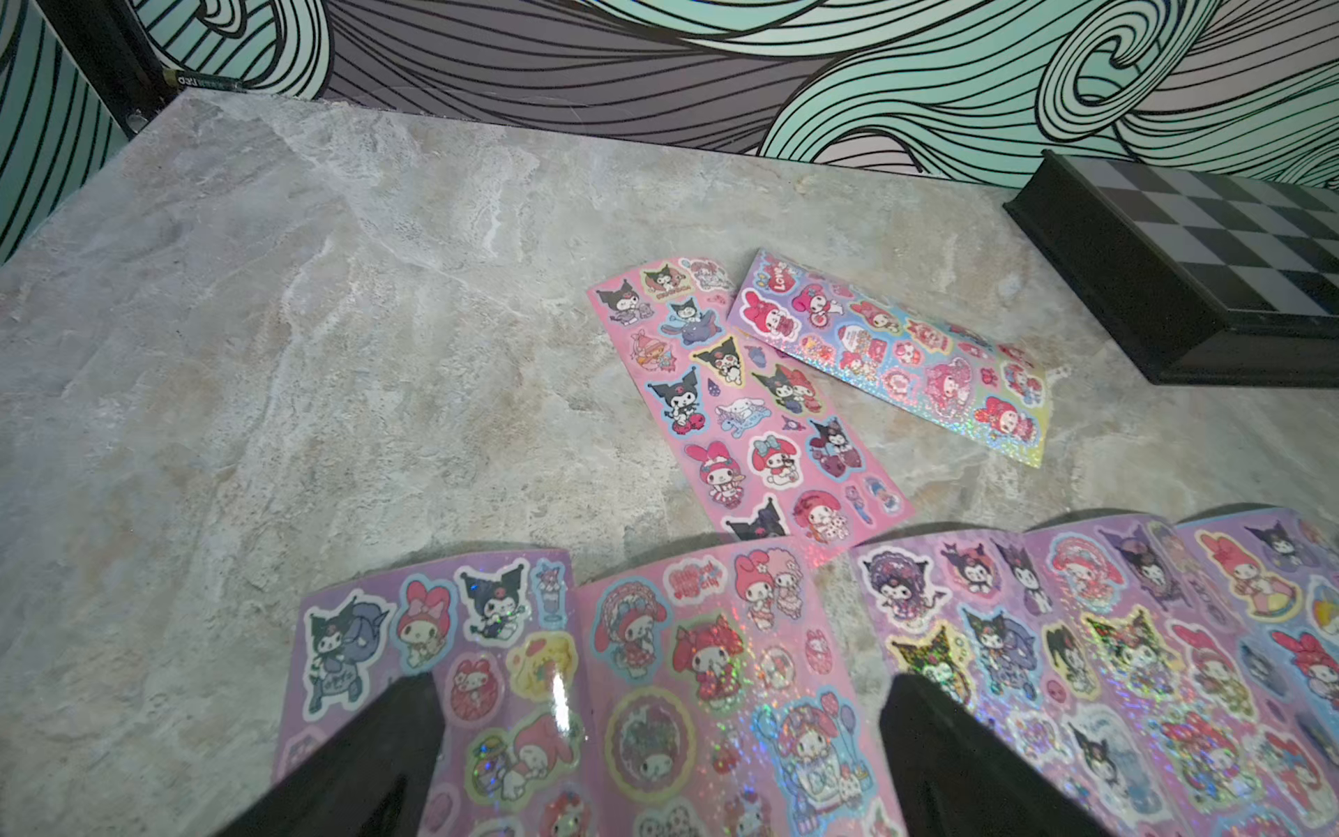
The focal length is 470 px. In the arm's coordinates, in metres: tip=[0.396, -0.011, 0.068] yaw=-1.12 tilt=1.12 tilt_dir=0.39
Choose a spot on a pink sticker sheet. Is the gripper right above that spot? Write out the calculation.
Pink sticker sheet: at (1132, 640)
Going straight down, the gripper lands at: (636, 730)
Gap right in the picture ≈ 0.200 m
Gap up in the picture ≈ 0.031 m
Picture right, in the arm's axes = (cos(yaw), sin(yaw)) = (cos(-1.12), sin(-1.12)) = (0.436, -0.900)
Picture up, in the arm's axes = (-sin(yaw), cos(yaw)) = (0.900, 0.436)
Move = gap right * picture right + gap up * picture up = 0.200 * (0.436, -0.900) + 0.031 * (0.900, 0.436) = (0.115, -0.166) m
New position = tip + move = (0.396, -0.011) + (0.115, -0.166) = (0.511, -0.177) m
Distance to move = sqrt(0.115^2 + (-0.166)^2) = 0.202 m
Lined up (within 0.02 m)? 0.202 >= 0.02, so no
